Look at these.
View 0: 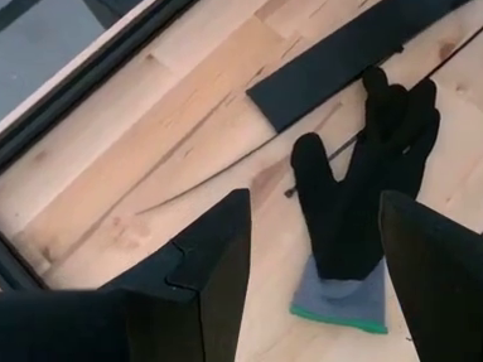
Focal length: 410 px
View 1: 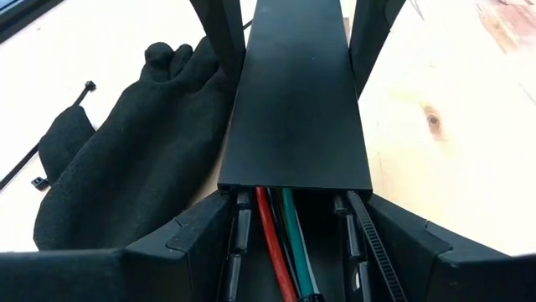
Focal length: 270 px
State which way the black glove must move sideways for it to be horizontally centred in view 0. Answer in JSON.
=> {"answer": "left"}
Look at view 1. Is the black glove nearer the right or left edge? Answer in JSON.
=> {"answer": "left"}
